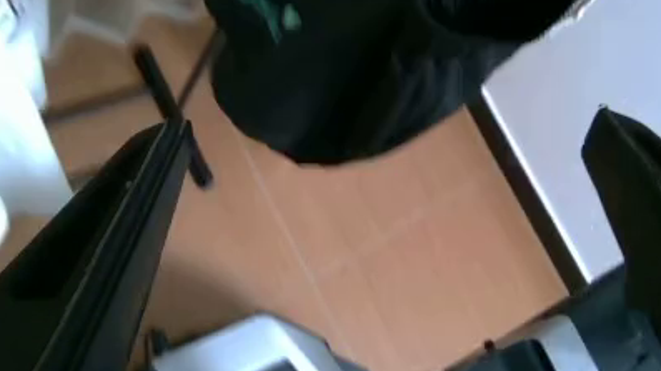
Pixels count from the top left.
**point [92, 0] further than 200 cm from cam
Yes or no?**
no

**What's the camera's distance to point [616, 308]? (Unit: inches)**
about 21.8 in

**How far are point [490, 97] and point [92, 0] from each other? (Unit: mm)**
about 1213 mm

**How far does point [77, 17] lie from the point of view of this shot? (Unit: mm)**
about 1274 mm

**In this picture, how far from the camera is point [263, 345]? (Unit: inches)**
about 41.9 in

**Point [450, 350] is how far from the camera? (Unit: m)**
about 1.525 m

